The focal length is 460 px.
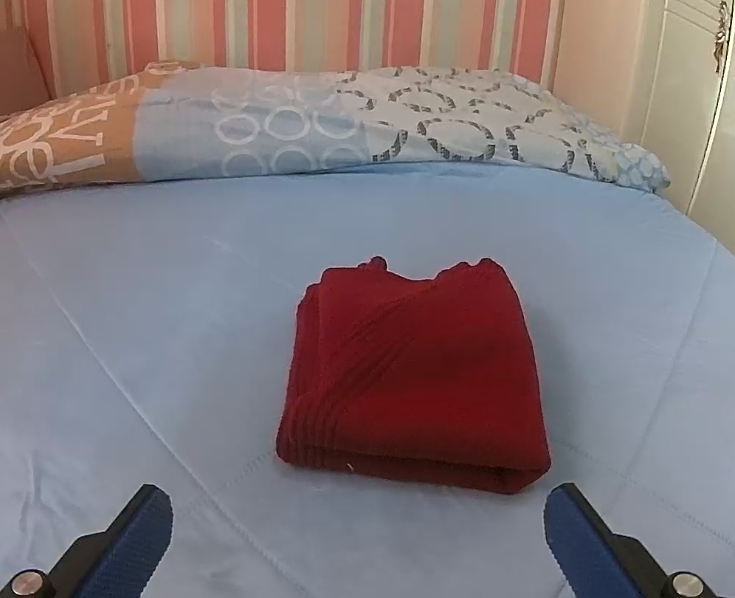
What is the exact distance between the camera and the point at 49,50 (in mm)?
1421

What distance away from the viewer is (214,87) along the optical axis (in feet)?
3.217

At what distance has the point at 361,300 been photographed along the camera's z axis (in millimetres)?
431

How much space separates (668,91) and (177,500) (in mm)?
1664

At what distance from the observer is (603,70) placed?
1312 millimetres

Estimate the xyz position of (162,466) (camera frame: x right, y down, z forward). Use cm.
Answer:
(-16.8, 13.3, 32.8)

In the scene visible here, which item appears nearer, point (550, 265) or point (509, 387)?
point (509, 387)

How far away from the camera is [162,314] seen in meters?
0.500

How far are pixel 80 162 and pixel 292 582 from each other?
96.3 cm

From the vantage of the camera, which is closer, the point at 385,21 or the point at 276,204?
the point at 276,204

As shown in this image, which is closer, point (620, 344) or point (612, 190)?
point (620, 344)

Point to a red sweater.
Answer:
[412,385]

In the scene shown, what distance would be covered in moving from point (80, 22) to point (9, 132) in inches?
38.20

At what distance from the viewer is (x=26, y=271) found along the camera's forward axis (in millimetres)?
585

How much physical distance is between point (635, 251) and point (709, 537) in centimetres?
55.0

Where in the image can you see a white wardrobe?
[722,74]

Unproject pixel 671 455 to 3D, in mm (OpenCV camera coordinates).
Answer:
(301, 141, 356)

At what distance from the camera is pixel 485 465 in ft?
1.069

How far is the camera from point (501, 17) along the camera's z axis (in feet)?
5.092
